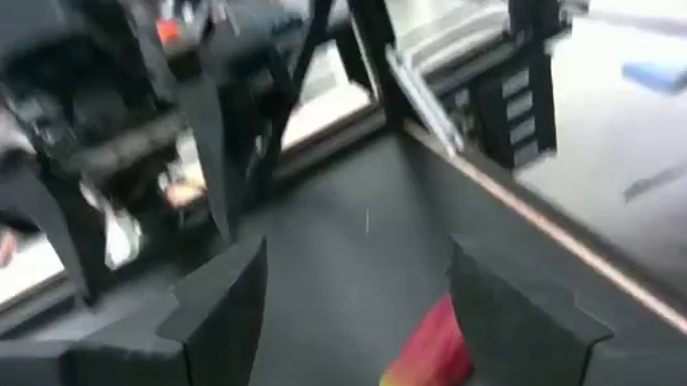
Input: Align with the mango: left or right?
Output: right
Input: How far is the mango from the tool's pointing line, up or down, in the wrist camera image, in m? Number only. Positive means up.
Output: -0.159
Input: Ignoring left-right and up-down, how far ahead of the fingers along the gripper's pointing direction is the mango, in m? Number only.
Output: 0.133
